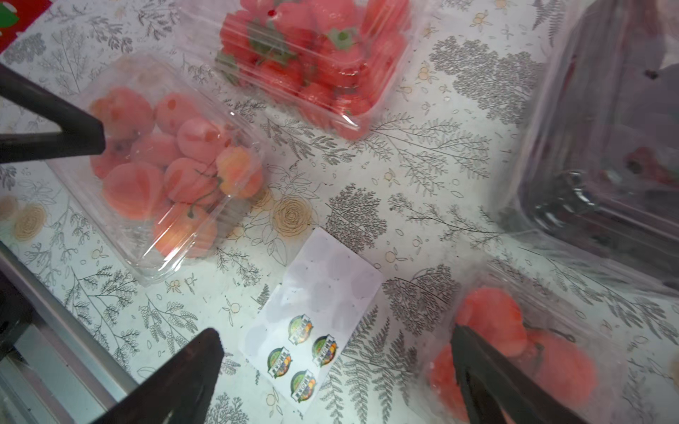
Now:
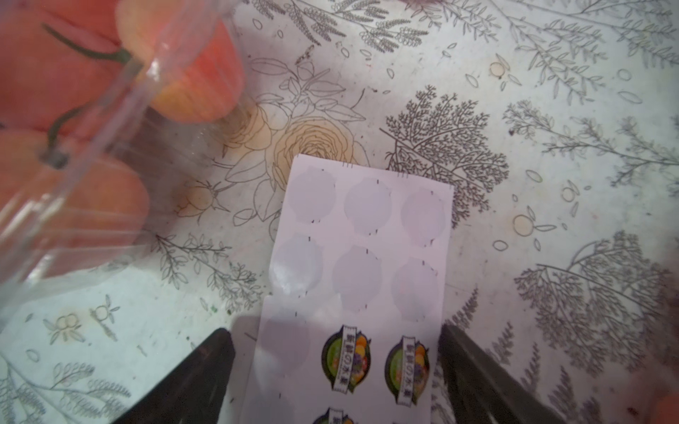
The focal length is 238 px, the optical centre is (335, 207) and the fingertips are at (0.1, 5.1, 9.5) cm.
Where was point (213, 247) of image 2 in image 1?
[241, 255]
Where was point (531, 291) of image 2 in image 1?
[389, 290]
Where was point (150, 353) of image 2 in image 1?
[208, 301]
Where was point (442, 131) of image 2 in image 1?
[356, 206]
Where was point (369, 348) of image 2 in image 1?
[310, 330]
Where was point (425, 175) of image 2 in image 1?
[344, 228]
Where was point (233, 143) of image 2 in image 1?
[256, 206]
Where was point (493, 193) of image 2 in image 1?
[377, 239]
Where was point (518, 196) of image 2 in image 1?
[390, 242]
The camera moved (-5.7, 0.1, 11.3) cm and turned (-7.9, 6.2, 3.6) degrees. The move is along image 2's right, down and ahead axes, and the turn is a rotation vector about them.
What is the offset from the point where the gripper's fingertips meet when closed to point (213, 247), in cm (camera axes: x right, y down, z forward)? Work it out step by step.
In image 1: (241, 255)
Lens distortion: small, but non-square pixels can throw off triangulation
Depth by eye: about 10.5 cm
Right of the camera = (x - centre x) * depth / focal length = (213 - 335) * 10.5 / 238 = -5.4 cm
Down from the camera = (y - centre y) * depth / focal length = (247 - 207) * 10.5 / 238 = 1.8 cm
From the fingertips = (right, down, depth) - fingertips = (-5.4, 1.8, 10.5) - (0.1, 5.1, 9.5) = (-5.5, -3.3, 1.0) cm
Would the fingertips close on that exact spot? no
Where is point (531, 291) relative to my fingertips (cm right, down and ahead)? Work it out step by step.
In image 1: (389, 290)
Lens distortion: small
Without the rotation = (389, 290) rotated by (7.9, -6.2, -3.6) degrees = (365, 251)
Disparity in x = 365 - 531 = -166 px
Pixels from centre = 365 - 335 = 30 px
Depth = (focal length * move right - pixels from centre * move ahead) / disparity = (238 * (-5.7) - 30 * 11.3) / (-166) = (-1356.6 - 339) / (-166) = -1695.6 / (-166) = 10.2 cm
Right of the camera: about 8.4 cm
Down from the camera: about 3.4 cm
From the fingertips = (right, down, depth) - fingertips = (8.4, 3.4, 10.2) - (0.1, 5.1, 9.5) = (8.3, -1.7, 0.7) cm
Would the fingertips close on that exact spot? no
